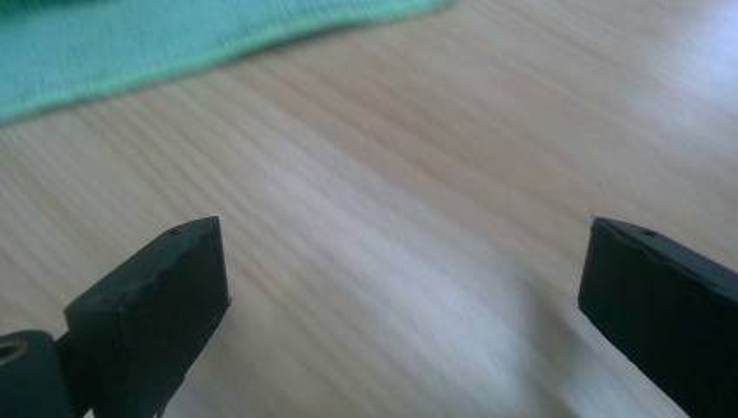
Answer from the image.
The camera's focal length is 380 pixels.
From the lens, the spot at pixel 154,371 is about 6.2 centimetres away.
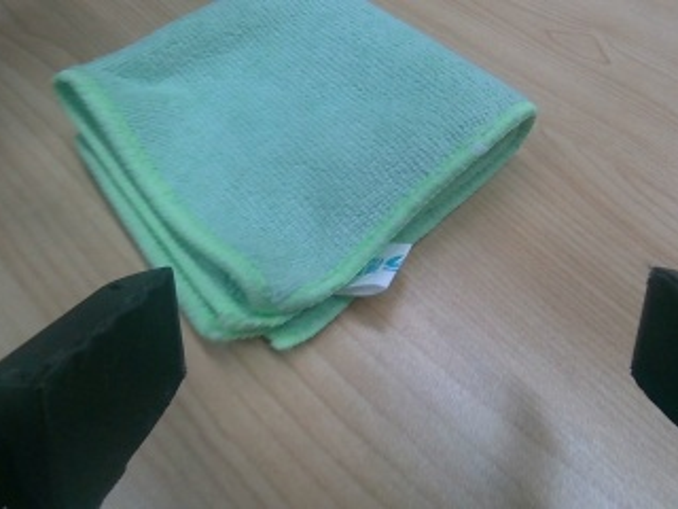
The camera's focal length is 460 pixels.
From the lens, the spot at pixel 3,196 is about 18.4 centimetres away.
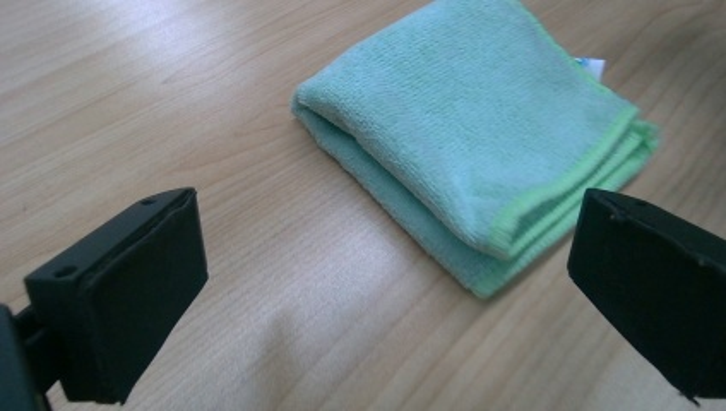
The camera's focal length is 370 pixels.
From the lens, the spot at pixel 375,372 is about 13.1 centimetres away.
